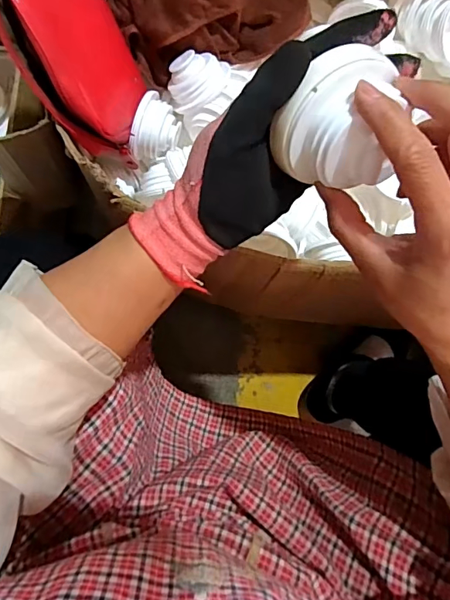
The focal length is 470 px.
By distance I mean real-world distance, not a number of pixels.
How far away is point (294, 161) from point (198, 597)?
243 mm

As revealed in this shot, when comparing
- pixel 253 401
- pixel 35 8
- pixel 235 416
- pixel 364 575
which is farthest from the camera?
pixel 253 401

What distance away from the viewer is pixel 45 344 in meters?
0.29

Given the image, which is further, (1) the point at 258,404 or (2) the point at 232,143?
(1) the point at 258,404

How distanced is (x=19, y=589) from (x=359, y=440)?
0.32 m

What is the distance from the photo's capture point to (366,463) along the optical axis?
0.46m

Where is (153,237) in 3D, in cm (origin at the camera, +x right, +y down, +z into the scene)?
(-4.4, -3.9, 28.1)

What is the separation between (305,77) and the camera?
0.23m

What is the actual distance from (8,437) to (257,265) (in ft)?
0.84

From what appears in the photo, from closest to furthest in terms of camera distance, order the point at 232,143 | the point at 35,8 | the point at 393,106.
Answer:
the point at 393,106
the point at 232,143
the point at 35,8

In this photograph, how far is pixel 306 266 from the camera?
1.452 feet

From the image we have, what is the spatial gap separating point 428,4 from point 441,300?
0.39 m

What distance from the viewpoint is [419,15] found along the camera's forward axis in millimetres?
470

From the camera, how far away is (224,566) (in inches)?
12.12

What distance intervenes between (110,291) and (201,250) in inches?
2.42

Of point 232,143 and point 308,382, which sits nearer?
point 232,143

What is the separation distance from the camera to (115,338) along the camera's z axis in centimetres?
31.0

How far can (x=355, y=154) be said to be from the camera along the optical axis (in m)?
0.24

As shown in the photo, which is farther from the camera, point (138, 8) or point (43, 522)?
point (138, 8)

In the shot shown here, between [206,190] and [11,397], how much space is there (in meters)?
0.17

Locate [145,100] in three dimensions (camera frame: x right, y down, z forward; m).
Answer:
(-0.081, -0.205, 0.454)

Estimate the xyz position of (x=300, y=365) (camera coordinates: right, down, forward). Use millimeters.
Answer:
(128, 108, 831)

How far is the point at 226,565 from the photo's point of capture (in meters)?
0.31
